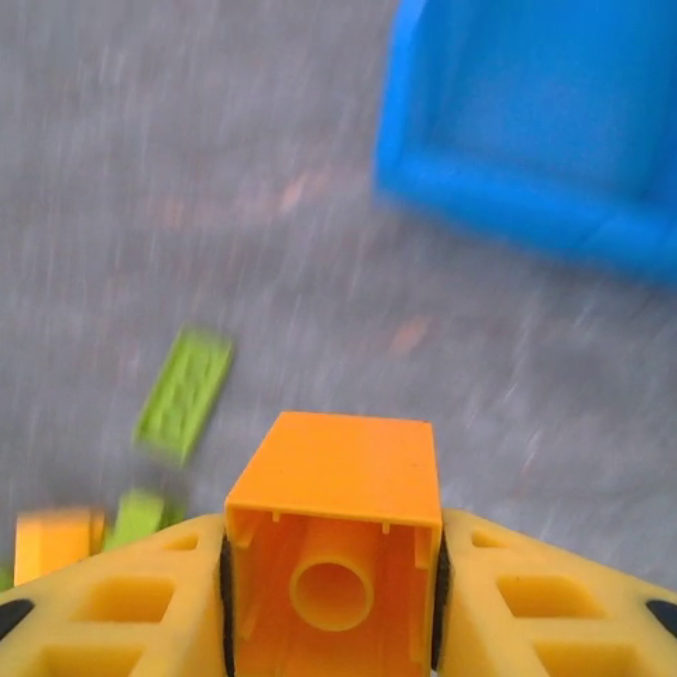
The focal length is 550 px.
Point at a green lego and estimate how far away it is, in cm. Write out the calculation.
Location: (186, 387)
Edges: (156, 379), (211, 405)
Apparent span = sqrt((211 - 156)**2 + (405 - 379)**2) = 61 px
Real span ~ 3.4 cm
Depth = focal length * real span / apparent span = 550 * 3.4 / 61 = 30.7 cm
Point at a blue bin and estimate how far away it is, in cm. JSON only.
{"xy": [591, 130], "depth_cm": 32.4}
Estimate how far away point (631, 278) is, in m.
0.300
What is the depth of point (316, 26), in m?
0.371
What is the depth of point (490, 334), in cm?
29.9
